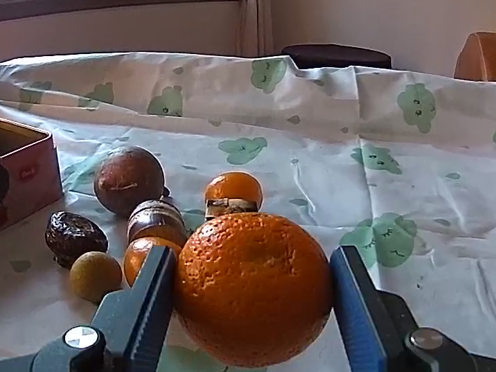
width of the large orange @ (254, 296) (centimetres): 4
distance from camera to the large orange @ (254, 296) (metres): 0.10
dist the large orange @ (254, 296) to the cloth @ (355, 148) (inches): 13
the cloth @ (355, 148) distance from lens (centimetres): 41
